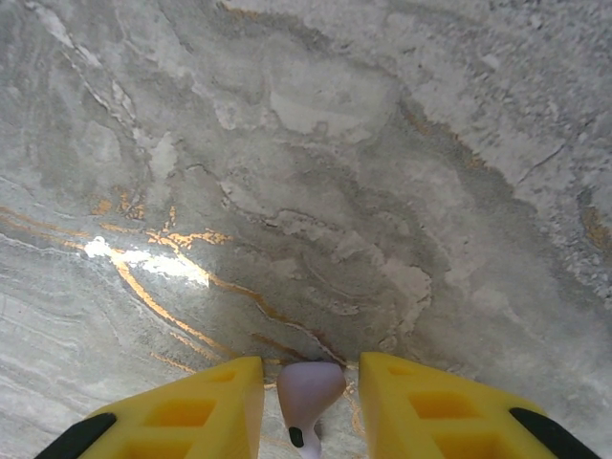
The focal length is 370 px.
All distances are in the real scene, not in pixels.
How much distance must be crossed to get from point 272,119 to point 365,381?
61 millimetres

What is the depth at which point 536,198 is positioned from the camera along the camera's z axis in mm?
76

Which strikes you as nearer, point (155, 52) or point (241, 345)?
point (155, 52)

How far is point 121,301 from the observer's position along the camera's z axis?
9.3 cm

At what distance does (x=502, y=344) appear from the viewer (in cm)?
8.8

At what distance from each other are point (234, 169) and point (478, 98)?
1.99 inches

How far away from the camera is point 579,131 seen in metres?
0.071

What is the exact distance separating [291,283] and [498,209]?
0.048 meters

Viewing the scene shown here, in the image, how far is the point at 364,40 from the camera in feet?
0.228

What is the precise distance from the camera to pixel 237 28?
0.071 meters

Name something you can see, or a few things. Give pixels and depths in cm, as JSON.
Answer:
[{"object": "lilac earbud", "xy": [309, 389], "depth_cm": 8.6}]

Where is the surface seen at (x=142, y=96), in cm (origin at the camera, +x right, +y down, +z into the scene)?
(-3.4, -2.7, 7.6)

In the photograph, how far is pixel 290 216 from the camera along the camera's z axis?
82 mm

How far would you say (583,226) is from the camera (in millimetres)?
77

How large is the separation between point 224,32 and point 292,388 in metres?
0.077

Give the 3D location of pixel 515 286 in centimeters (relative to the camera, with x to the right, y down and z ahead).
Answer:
(4.6, 1.3, 8.3)

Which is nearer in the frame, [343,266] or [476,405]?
[476,405]
